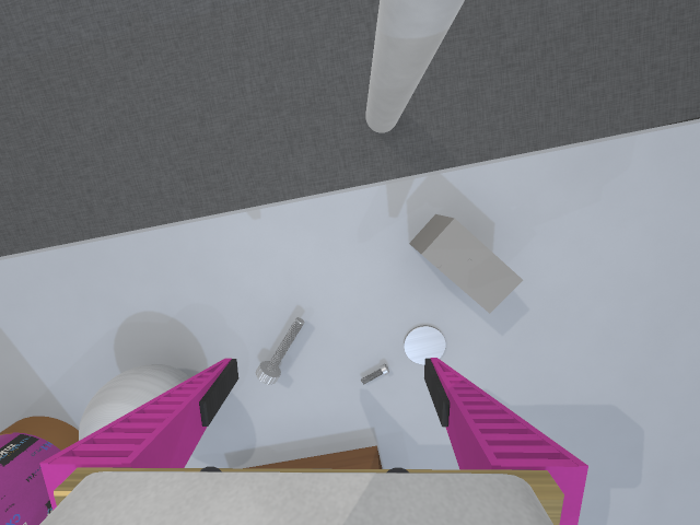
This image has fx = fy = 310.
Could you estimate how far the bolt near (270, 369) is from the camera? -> About 18.6 centimeters
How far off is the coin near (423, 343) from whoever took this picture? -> About 18.9 centimeters
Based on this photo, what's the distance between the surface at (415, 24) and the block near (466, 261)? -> About 30.4 centimeters
